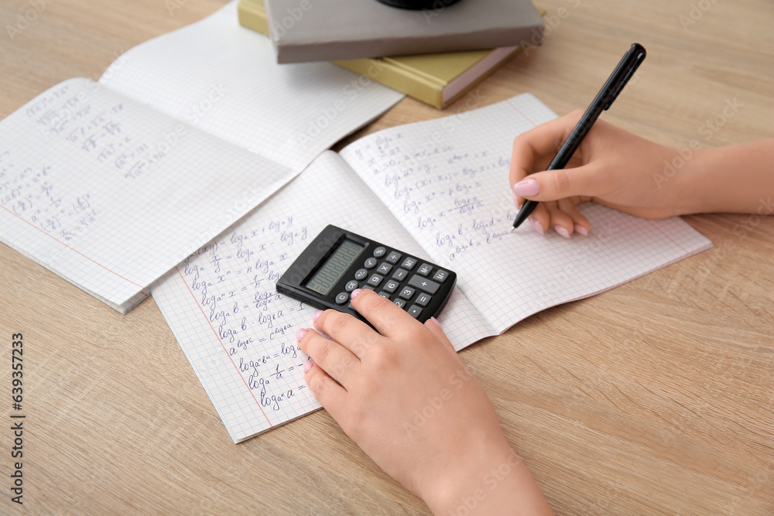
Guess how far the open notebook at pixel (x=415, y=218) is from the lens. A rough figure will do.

Maybe 507 mm.

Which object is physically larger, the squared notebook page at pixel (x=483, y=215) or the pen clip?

The squared notebook page, I'd say.

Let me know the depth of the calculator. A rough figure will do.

Maybe 464 mm.

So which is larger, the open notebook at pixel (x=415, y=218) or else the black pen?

The open notebook, I'd say.

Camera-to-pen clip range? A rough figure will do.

Maybe 461 mm.

